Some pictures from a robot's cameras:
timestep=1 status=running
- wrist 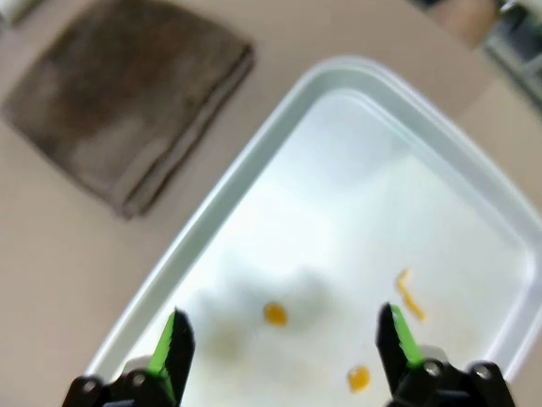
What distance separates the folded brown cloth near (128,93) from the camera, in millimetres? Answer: 234 mm
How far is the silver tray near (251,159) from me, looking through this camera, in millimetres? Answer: 227 mm
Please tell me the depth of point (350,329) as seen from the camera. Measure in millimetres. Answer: 239 mm
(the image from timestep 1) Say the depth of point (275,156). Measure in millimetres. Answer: 247 mm
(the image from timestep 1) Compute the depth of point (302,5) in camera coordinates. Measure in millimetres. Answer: 274 mm
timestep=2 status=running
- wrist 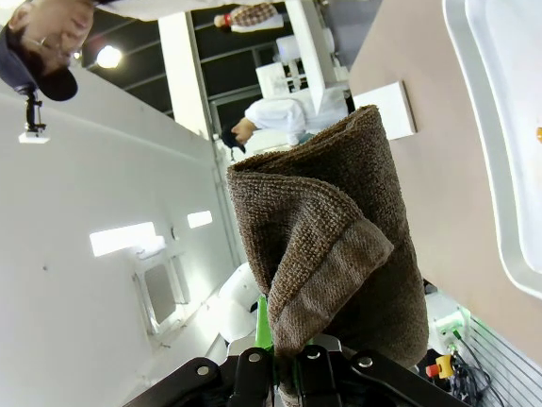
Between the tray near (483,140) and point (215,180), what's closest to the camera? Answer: the tray near (483,140)
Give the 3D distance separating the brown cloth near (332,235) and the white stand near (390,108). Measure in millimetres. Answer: 620 mm
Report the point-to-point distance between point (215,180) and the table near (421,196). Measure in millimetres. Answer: 5436 mm
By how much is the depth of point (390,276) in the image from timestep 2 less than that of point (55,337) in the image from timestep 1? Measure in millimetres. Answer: 79 mm
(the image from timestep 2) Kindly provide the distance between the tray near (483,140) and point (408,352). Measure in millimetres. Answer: 308 mm
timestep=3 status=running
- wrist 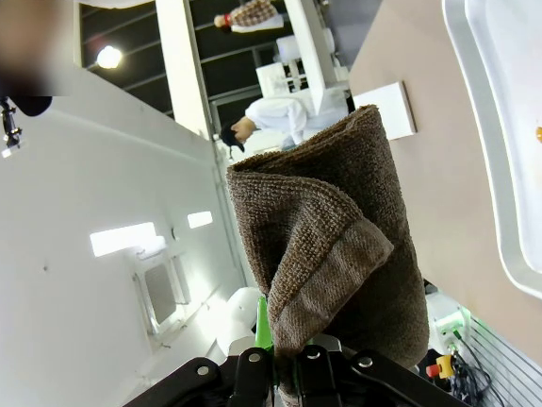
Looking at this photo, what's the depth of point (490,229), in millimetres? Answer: 409 mm
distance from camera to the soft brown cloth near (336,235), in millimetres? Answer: 113 mm
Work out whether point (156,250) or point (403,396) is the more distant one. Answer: point (156,250)
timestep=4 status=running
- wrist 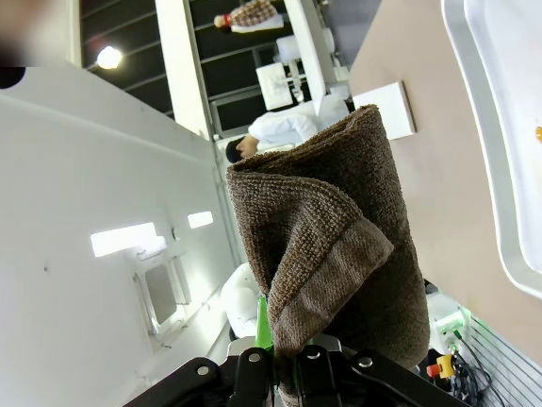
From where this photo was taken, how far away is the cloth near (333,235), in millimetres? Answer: 108 mm
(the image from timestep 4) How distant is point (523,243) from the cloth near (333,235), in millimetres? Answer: 348 mm
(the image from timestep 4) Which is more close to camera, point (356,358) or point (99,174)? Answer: point (356,358)
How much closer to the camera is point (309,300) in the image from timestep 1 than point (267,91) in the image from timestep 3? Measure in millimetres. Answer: 5018 mm
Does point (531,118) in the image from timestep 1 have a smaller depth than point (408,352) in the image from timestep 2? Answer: no
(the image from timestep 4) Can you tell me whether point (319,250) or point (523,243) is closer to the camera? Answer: point (319,250)
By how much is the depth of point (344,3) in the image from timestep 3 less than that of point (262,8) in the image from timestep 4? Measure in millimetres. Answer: 1436 mm
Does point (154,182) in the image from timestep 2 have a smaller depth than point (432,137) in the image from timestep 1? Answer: no
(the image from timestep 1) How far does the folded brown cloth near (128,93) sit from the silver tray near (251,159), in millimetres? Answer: 107 mm
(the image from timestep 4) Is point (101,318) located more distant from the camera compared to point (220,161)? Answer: no
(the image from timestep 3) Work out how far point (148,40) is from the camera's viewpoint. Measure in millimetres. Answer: 5451 mm
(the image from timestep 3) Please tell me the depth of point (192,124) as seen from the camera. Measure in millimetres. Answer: 5699 mm
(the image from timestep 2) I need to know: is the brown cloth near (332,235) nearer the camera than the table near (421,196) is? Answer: yes
